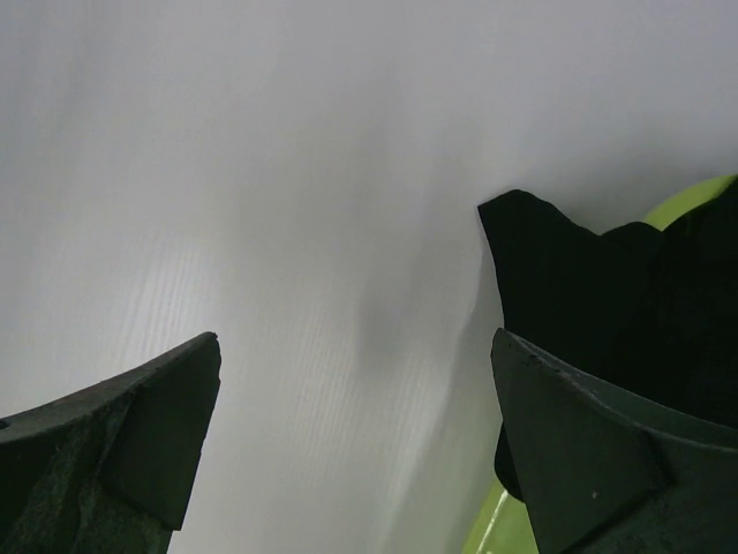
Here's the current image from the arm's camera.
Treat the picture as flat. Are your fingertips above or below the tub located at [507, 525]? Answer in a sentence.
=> The fingertips appear above the tub located at [507, 525] in the picture.
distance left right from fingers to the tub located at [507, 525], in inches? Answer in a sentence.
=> Seen from the wrist camera, the tub located at [507, 525] is offset from the fingertips by 3.3 in to the right.
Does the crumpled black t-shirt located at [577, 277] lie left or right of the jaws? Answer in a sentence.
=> To reach the crumpled black t-shirt located at [577, 277], the hand has to go right.
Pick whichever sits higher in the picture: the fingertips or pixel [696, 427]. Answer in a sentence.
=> The fingertips are higher in the picture.
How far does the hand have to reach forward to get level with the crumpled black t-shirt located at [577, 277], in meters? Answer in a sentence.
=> Moving straight along its axis, the tool tip reaches the level of the crumpled black t-shirt located at [577, 277] after 0.049 m.
